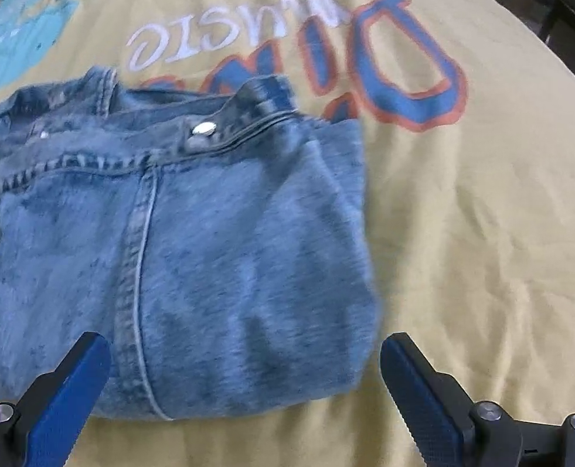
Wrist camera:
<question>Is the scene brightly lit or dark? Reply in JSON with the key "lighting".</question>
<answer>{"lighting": "bright"}</answer>
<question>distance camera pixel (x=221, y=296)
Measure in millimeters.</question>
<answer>174 mm</answer>
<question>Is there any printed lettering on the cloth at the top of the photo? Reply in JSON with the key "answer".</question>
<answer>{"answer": "yes"}</answer>
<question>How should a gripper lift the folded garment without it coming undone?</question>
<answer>Pinch through all the folded layers and lift slowly, keeping them together.</answer>
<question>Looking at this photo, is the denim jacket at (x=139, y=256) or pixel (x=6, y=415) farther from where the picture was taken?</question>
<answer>the denim jacket at (x=139, y=256)</answer>
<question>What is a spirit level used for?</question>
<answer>It is used to check whether a surface is level or upright.</answer>
